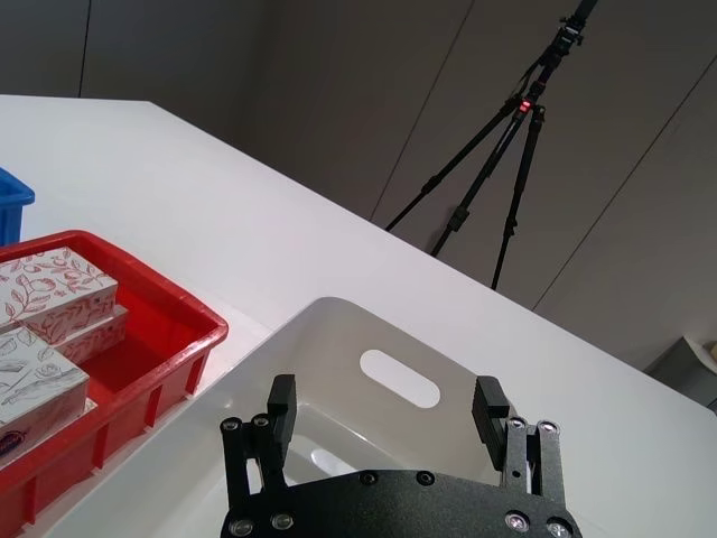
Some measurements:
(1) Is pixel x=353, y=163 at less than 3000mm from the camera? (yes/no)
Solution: Yes.
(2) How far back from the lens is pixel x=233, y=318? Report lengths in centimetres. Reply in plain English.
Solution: Measured from the camera, pixel x=233, y=318 is 55.0cm away.
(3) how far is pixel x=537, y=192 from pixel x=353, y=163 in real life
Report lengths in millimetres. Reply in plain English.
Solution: The distance separating pixel x=353, y=163 and pixel x=537, y=192 is roughly 699mm.
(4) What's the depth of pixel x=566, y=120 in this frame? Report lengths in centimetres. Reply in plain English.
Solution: The estimated depth of pixel x=566, y=120 from the camera is 150.6cm.
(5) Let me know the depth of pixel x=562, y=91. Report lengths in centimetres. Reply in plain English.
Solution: Measured from the camera, pixel x=562, y=91 is 147.2cm away.
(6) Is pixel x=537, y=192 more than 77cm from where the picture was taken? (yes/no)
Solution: Yes.
